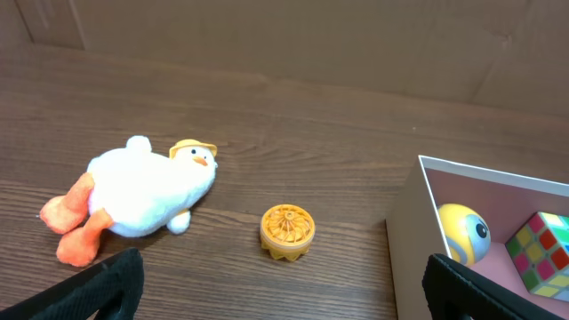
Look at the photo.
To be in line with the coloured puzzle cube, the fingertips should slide 239 mm to the right.
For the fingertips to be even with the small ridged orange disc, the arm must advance 151 mm.
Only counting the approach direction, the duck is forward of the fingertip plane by 131 mm.
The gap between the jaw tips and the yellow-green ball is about 226 mm.
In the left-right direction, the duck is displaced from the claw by 120 mm to the left.
